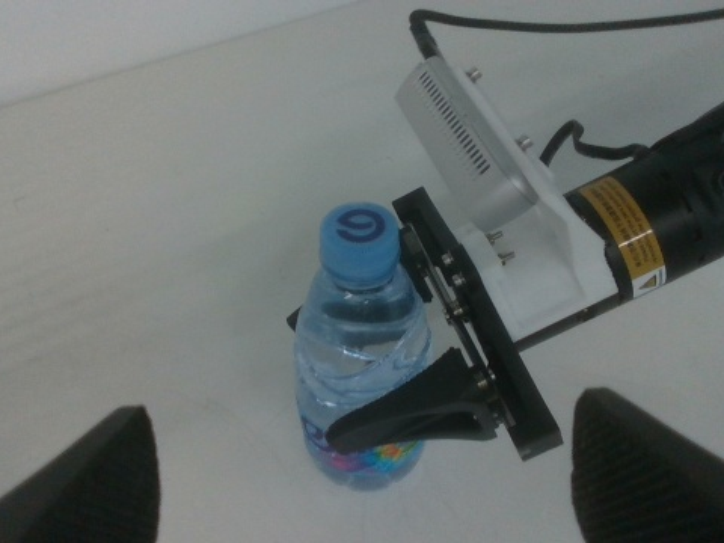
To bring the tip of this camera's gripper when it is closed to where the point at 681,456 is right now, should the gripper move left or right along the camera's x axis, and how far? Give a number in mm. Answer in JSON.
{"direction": "right", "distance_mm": 40}

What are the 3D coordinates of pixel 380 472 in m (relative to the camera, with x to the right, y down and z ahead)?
(0.010, 0.103, 0.349)

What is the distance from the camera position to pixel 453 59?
0.63 m

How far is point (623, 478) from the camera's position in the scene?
3.98 inches

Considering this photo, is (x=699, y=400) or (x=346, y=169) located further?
(x=346, y=169)

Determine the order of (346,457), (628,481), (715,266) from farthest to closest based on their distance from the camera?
(715,266)
(346,457)
(628,481)

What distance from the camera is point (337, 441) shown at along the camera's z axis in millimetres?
296

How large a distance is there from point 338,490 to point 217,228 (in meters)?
0.21

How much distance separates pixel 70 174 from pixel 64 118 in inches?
2.99

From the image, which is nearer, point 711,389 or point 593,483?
point 593,483

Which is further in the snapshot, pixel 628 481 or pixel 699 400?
pixel 699 400

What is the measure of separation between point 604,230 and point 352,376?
0.396 ft

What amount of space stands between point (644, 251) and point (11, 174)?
0.47m

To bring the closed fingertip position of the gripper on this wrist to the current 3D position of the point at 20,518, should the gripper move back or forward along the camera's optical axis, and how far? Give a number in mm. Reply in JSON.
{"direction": "back", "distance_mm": 40}

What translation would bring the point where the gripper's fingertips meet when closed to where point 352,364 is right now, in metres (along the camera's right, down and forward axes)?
(-0.006, 0.008, 0.169)

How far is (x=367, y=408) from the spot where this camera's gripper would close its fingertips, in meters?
0.17

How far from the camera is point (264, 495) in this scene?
362mm

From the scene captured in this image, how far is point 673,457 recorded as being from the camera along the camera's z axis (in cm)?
9.2

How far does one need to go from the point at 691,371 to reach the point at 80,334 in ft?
1.23

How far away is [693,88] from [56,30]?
1.776 feet

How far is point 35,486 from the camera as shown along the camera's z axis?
3.46 inches

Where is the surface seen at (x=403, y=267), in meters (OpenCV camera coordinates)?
(0.017, -0.002, 0.286)

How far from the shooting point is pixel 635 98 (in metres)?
0.59

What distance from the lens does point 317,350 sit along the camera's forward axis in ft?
0.96

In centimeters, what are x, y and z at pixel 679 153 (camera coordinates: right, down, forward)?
(13.2, -4.9, 28.7)

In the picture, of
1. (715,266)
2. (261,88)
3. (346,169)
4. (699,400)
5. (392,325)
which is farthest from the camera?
(261,88)

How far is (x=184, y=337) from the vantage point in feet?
1.41
